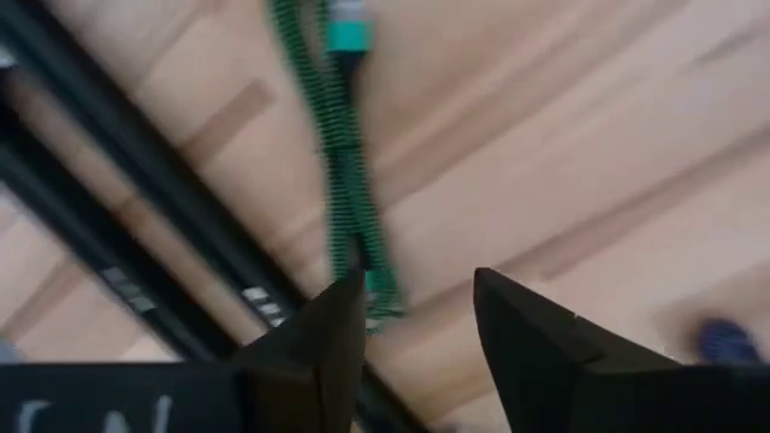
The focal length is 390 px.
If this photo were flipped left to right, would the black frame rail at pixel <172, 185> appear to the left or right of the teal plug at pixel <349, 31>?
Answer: right
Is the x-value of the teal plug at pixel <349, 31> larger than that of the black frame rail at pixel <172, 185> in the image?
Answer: yes
